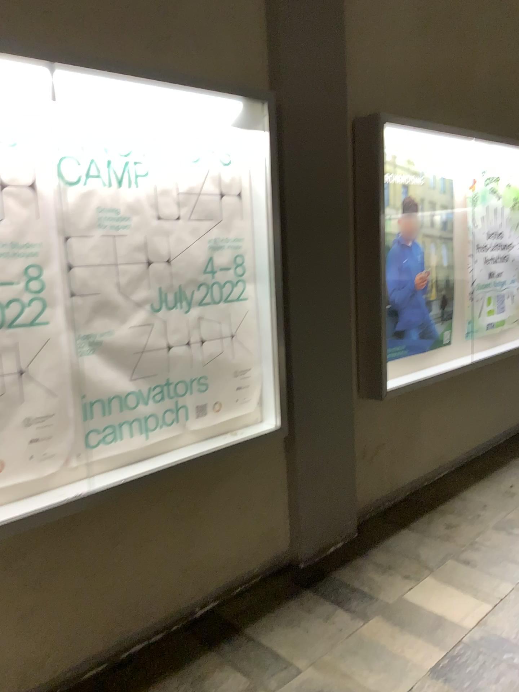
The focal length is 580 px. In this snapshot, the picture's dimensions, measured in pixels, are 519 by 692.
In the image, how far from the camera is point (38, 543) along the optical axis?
6.60 feet

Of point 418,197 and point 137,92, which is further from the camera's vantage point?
point 418,197

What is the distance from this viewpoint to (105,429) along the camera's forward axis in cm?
213

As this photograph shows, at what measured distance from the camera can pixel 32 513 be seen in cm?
194

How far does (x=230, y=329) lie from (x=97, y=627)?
1279 mm

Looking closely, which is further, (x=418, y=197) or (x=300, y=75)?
(x=418, y=197)

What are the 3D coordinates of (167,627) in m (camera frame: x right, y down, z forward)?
(-0.38, 1.22, 2.43)

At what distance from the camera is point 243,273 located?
2531 mm

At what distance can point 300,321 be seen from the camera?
8.95ft

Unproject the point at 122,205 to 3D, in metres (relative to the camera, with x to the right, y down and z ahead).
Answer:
(-0.50, -0.48, 2.10)

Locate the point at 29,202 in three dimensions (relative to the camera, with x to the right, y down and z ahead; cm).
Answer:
(-74, -44, 188)

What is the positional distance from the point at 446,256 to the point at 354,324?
3.41ft

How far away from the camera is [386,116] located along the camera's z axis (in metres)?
3.13

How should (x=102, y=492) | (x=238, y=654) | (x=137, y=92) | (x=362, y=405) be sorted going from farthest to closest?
(x=362, y=405) → (x=238, y=654) → (x=102, y=492) → (x=137, y=92)

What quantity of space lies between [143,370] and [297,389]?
84cm

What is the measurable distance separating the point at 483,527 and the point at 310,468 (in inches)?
42.6

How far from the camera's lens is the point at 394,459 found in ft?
11.5

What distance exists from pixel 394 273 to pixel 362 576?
1609 mm

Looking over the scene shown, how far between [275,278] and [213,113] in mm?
757

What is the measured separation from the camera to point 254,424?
104 inches

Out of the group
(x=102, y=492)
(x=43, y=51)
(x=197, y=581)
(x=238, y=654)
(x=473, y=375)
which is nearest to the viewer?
(x=43, y=51)

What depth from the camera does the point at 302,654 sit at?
7.38 ft

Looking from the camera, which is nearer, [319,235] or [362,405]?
[319,235]
